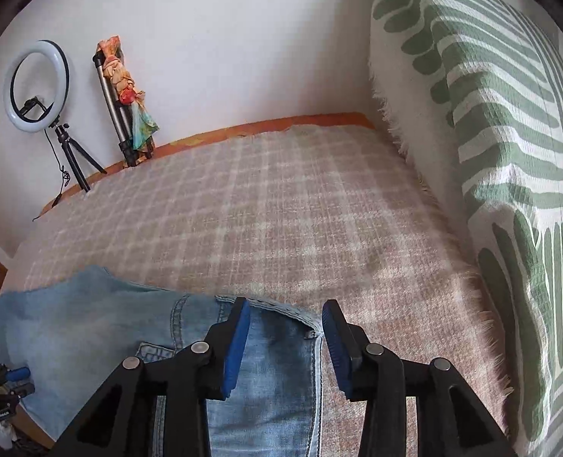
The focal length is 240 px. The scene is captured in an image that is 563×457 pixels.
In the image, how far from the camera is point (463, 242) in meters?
0.21

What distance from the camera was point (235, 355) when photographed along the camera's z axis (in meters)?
0.08

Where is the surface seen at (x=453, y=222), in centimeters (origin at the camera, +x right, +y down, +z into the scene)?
(20.8, -1.1, 22.9)

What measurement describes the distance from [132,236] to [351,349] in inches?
12.93

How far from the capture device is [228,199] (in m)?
0.31

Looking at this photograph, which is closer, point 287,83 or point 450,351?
point 450,351

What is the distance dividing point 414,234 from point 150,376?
0.26m

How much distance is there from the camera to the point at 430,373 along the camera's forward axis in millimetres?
58

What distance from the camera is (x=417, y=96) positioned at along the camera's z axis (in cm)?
25.7

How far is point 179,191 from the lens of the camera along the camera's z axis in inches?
13.56

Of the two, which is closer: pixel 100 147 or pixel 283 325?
pixel 283 325

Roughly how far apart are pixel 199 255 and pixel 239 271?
0.06 meters

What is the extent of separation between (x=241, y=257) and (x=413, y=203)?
21.5cm

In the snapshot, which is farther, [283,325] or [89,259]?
[89,259]

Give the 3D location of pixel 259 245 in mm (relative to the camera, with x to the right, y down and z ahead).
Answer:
(-24, 18, 250)

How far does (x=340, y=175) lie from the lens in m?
0.31

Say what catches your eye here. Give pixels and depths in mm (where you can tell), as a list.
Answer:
- folded stand [127,104]: 362 mm
- green-striped white pillow [488,149]
- tripod [74,158]

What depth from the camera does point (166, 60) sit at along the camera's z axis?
0.36 metres
